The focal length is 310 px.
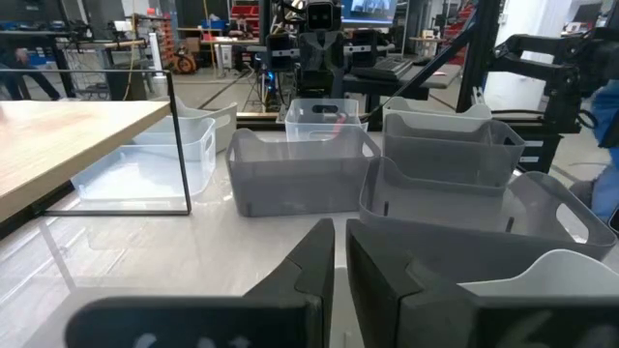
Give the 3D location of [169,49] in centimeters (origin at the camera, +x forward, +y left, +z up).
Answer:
(372.0, 170.4, 152.1)

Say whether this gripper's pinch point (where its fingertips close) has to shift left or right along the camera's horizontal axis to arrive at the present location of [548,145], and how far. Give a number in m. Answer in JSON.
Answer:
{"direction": "right", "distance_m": 0.551}

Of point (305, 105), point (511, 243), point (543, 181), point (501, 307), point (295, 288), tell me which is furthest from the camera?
point (305, 105)

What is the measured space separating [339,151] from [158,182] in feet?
0.999

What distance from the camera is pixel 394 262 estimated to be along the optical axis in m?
0.072

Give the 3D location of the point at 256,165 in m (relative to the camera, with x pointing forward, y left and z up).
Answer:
(0.427, 0.075, 0.015)

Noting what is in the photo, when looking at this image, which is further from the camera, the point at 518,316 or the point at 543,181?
the point at 543,181

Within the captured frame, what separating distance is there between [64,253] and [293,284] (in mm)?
469

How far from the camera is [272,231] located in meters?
0.438

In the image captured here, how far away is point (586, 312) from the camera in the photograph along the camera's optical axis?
0.115ft

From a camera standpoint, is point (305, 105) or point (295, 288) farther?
point (305, 105)

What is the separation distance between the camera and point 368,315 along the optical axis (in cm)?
7.8

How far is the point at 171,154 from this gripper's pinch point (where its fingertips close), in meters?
0.483

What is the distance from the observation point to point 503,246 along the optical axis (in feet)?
1.007

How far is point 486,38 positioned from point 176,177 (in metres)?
0.667

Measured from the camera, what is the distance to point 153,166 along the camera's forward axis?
1.722 ft

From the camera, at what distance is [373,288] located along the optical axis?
0.073m

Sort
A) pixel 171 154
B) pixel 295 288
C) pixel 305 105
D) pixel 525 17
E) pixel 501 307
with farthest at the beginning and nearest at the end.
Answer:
pixel 525 17
pixel 305 105
pixel 171 154
pixel 295 288
pixel 501 307

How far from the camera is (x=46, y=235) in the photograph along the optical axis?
1.419 ft

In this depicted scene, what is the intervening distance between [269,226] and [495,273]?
0.281 metres

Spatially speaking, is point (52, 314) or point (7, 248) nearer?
point (52, 314)

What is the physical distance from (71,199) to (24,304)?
222mm

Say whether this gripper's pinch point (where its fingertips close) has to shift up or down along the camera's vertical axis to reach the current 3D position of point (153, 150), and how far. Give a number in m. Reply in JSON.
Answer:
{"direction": "up", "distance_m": 0.064}

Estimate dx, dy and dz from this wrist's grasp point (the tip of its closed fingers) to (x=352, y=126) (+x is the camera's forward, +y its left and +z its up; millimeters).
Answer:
(423, -58, 105)

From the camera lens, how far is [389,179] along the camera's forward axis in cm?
43.4

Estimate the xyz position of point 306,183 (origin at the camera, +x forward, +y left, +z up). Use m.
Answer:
(0.440, 0.009, -0.009)

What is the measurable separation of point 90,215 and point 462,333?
0.562m
